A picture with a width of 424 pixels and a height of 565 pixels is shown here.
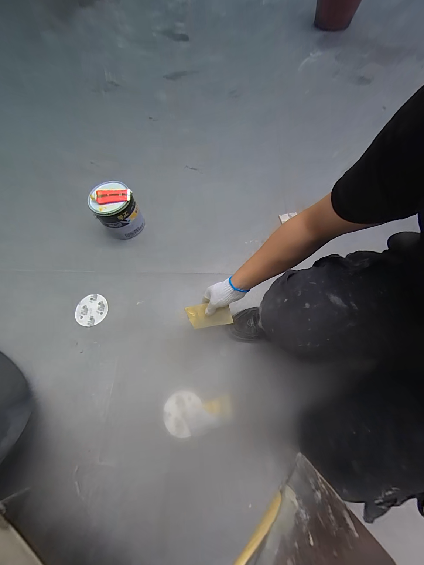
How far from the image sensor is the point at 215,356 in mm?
704

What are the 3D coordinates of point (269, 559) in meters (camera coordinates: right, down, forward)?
(0.037, 0.178, 0.138)

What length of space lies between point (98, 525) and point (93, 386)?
0.338m

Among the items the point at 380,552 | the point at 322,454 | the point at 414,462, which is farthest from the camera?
the point at 322,454

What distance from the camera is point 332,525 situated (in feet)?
0.547

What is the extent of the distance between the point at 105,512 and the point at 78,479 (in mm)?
113

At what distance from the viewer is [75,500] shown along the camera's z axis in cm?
58.2

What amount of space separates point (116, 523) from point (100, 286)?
0.707m

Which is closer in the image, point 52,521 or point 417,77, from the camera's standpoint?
point 52,521

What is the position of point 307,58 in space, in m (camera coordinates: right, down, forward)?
(0.518, -1.221, 1.171)

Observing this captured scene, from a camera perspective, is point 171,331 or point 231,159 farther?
point 231,159

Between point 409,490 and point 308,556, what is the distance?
0.463 meters

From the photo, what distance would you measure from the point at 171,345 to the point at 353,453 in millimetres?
533

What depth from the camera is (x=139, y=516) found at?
0.576 meters

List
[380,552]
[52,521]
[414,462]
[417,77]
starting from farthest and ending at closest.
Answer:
[417,77] > [52,521] > [414,462] > [380,552]

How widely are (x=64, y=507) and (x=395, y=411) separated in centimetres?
83.8

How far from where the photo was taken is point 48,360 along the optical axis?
72.4 centimetres

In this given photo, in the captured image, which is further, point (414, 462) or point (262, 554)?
point (414, 462)

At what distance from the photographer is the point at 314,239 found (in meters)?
0.427

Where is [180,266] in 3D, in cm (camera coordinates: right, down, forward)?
(-12.8, -6.6, 86.5)

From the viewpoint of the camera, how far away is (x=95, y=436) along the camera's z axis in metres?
0.641

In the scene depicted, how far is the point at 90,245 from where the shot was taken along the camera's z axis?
0.966 meters

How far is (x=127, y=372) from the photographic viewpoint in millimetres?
699
